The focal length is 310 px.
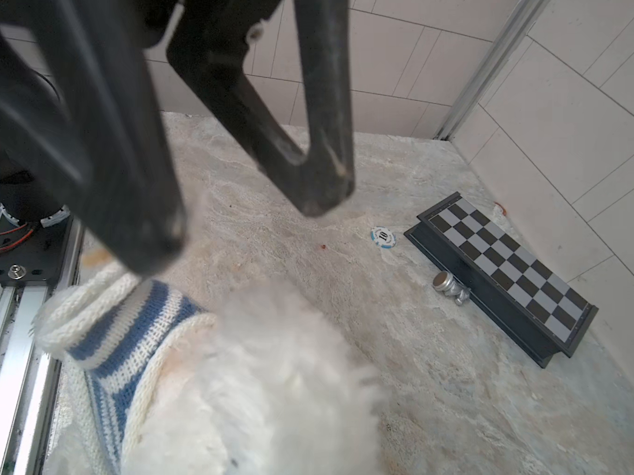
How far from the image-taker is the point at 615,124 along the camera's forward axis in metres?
0.57

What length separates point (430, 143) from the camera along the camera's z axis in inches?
29.86

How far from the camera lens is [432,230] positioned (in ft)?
1.65

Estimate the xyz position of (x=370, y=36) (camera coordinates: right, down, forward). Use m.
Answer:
(0.089, -0.342, 0.648)

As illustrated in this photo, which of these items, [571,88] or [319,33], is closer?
[319,33]

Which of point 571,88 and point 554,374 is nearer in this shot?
point 554,374

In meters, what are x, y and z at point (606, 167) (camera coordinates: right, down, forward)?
(0.431, -0.094, 0.572)

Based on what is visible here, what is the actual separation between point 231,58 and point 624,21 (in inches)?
27.50

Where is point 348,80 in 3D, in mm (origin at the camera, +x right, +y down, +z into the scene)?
(6, -33, 78)

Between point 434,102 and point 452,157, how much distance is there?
126mm

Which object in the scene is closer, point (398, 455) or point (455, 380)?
point (398, 455)

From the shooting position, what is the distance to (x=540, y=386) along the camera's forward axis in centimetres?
43.6

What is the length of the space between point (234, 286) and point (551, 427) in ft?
1.34

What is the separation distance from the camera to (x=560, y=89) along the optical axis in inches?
25.13

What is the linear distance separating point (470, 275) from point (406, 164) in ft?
0.87

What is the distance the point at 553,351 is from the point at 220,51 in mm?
515

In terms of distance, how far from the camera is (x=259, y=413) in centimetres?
8.6

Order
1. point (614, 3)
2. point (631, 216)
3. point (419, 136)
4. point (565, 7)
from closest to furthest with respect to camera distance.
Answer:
point (631, 216), point (614, 3), point (565, 7), point (419, 136)

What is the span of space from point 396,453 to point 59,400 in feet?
1.08

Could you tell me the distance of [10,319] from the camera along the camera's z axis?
26.5 centimetres

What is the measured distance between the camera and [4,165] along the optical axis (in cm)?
27.1

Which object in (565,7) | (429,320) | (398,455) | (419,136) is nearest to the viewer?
(398,455)

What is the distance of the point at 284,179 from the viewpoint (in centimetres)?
8.8
